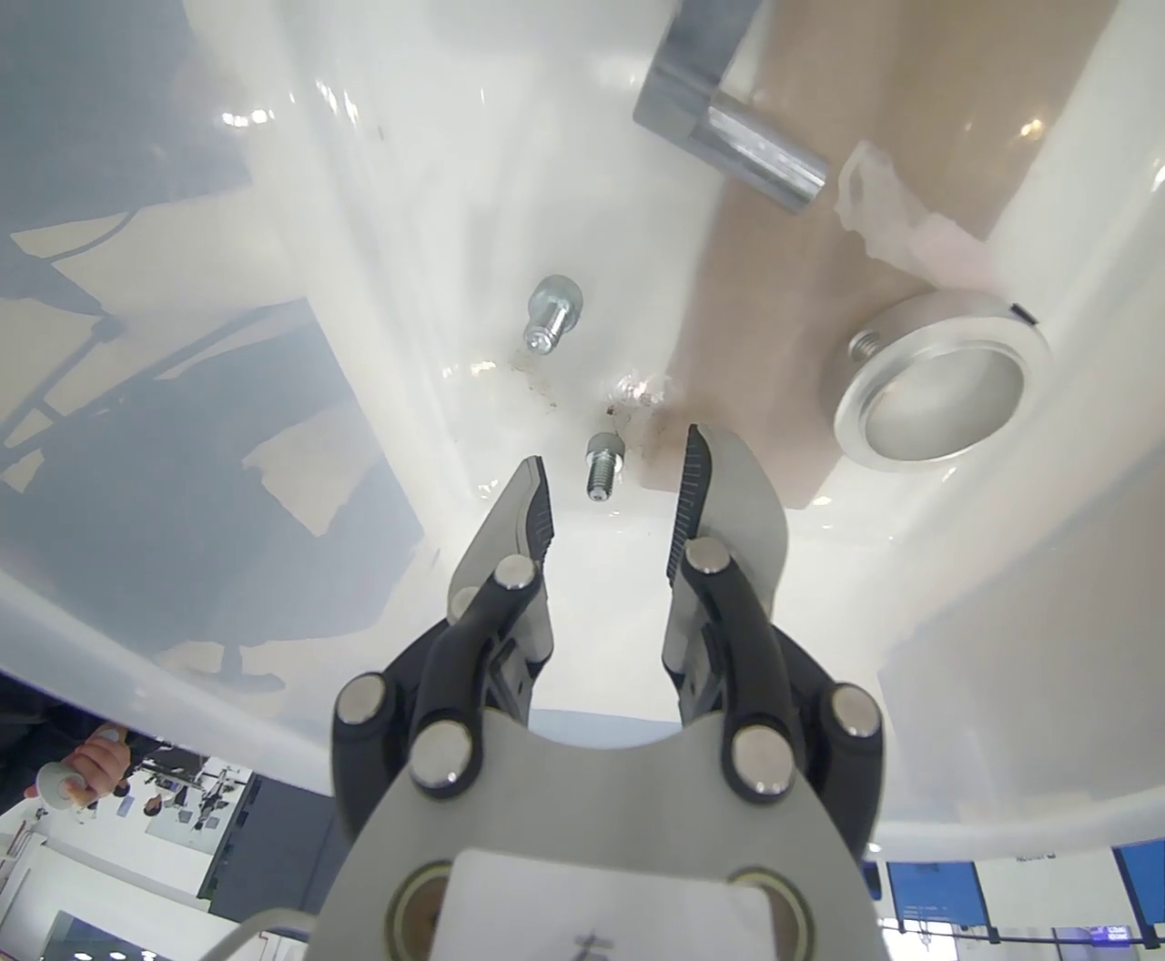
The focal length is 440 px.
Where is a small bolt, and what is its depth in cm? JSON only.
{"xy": [556, 301], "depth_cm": 10.4}
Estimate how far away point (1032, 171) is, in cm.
8.2
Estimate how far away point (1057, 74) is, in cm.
7.0
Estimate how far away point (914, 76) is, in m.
0.073
